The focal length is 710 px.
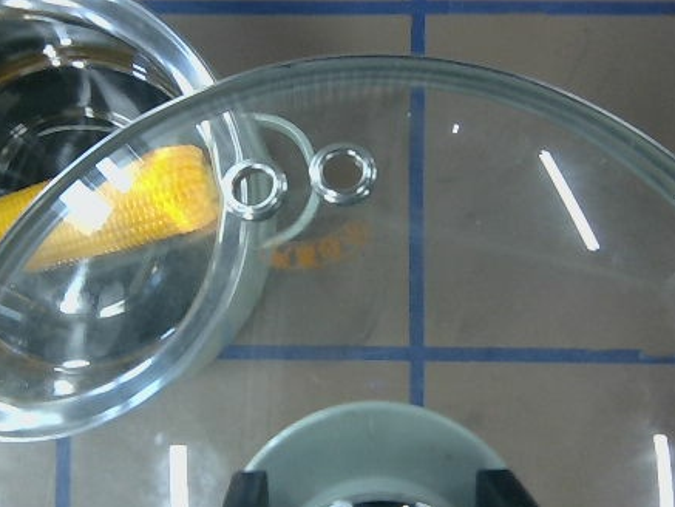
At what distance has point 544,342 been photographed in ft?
1.567

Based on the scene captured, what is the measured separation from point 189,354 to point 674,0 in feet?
1.335

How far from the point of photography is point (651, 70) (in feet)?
1.597

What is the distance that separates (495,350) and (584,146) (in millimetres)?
282

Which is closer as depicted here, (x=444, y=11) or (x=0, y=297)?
(x=0, y=297)

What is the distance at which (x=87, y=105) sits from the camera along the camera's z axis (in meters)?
0.445

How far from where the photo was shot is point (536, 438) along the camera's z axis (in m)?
0.476

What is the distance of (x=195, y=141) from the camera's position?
22.6 centimetres

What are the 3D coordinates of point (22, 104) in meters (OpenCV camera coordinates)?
(-0.197, -0.093, 0.440)

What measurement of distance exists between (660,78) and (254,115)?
1.203 ft

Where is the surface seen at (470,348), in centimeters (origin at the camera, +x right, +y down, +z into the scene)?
(8.9, 6.4, 48.3)

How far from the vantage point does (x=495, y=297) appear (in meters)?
0.480

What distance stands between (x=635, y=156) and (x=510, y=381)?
28.8 cm

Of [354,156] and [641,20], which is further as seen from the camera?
[641,20]

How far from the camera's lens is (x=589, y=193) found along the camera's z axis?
22.8 cm

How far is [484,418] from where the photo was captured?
1.575ft

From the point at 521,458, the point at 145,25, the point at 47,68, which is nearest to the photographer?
the point at 145,25

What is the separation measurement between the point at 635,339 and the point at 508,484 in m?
0.318

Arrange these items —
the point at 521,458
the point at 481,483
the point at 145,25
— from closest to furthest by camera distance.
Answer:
the point at 481,483, the point at 145,25, the point at 521,458

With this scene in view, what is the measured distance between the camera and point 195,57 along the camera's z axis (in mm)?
353

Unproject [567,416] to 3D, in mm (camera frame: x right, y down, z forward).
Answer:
(152, 108, 476)

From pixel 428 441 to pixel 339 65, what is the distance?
0.115 meters

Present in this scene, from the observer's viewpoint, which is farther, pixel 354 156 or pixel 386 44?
pixel 386 44
